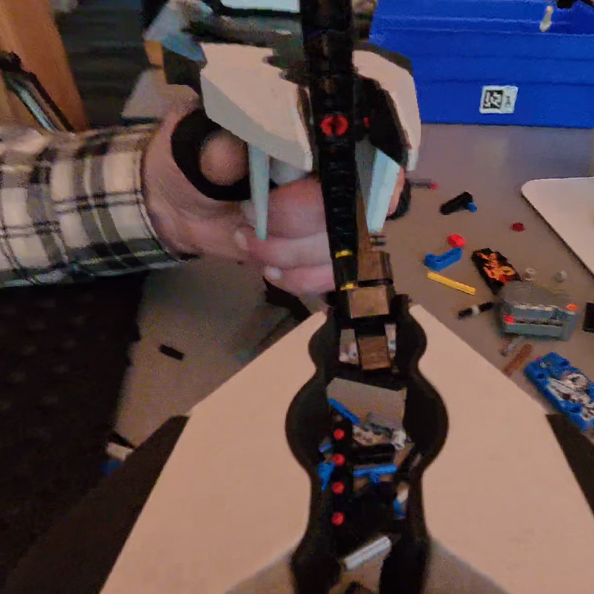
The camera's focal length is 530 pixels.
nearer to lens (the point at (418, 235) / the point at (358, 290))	point at (358, 290)
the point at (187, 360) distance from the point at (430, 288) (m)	0.181
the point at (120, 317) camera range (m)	0.352
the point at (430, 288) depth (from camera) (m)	0.390
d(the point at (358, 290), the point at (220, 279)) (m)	0.288
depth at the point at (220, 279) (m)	0.418
